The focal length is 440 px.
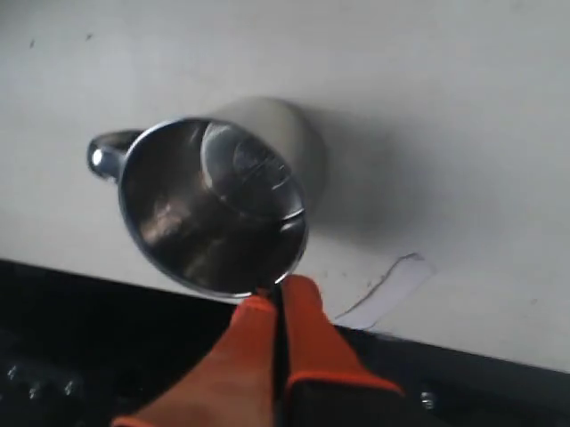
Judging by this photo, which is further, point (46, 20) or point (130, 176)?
point (46, 20)

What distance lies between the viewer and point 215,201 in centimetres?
25.3

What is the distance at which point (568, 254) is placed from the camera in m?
0.222

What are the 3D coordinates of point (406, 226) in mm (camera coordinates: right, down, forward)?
(67, 17, 239)

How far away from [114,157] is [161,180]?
0.029 m

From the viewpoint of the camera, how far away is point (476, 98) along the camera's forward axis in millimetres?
210

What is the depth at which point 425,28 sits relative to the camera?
8.15 inches

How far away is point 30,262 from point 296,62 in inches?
9.56

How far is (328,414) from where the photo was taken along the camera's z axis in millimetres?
61

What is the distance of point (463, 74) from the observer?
0.684 feet

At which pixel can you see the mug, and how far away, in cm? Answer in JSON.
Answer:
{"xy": [215, 209], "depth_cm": 24.9}

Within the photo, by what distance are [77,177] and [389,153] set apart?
0.196 m

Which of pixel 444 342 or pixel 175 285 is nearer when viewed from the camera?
pixel 444 342

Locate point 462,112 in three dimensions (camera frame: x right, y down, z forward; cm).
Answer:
(8.7, -4.0, 21.4)

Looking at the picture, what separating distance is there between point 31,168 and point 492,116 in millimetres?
278

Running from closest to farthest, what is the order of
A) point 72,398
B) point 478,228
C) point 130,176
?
point 130,176, point 478,228, point 72,398

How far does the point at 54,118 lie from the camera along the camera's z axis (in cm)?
27.4

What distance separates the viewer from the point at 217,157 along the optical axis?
25.0 centimetres
